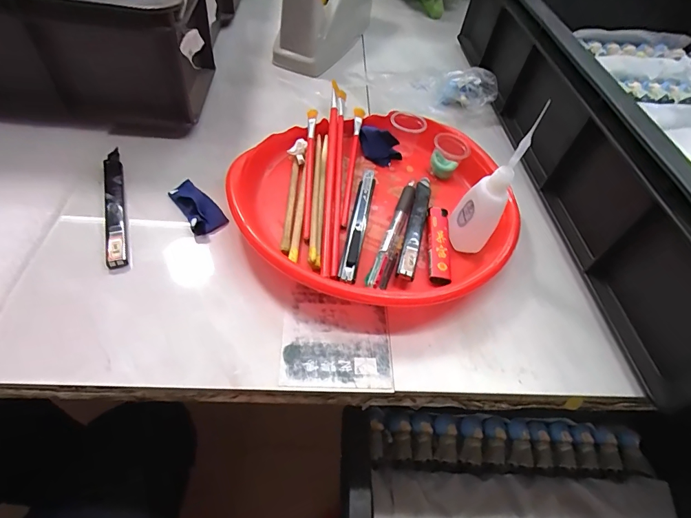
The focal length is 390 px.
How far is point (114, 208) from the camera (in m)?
0.33
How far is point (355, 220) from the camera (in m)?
0.35
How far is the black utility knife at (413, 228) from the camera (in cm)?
35.4
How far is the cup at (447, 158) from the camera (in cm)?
40.3
